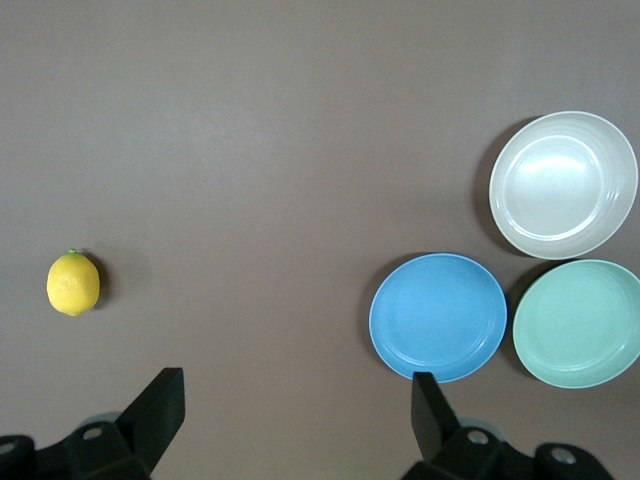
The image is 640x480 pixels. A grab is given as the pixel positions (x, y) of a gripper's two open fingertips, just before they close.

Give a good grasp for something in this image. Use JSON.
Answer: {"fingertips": [[52, 259], [96, 308]]}

